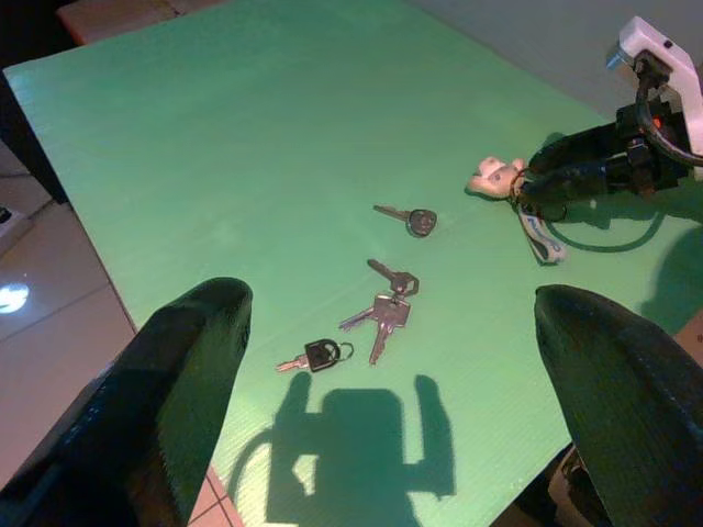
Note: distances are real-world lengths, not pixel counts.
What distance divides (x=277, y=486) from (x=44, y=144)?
0.371 m

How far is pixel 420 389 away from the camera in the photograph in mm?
286

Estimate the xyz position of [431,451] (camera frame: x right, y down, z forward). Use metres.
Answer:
(0.043, 0.109, 0.265)

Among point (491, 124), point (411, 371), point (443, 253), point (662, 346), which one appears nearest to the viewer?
point (662, 346)

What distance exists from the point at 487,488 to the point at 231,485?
0.479 feet

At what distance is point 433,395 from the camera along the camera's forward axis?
284mm

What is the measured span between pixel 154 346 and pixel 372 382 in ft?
0.754

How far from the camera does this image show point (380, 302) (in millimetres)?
319

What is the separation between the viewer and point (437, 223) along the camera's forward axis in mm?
362

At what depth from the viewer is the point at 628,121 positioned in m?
0.275

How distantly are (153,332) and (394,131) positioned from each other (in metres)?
0.385

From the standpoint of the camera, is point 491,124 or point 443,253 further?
point 491,124

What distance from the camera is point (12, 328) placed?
87.0 cm

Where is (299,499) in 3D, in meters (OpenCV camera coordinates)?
(-0.033, 0.129, 0.249)

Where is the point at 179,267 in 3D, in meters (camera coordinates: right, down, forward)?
(-0.133, -0.001, 0.330)

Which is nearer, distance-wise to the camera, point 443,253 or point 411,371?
point 411,371

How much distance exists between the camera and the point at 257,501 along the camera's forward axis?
248mm

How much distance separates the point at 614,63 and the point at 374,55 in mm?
287

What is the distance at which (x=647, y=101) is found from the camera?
0.261m

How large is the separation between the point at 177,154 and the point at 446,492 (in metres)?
0.347

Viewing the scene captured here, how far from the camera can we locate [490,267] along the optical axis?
340mm

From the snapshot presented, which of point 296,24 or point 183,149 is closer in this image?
point 183,149

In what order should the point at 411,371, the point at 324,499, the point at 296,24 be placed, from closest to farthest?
the point at 324,499, the point at 411,371, the point at 296,24
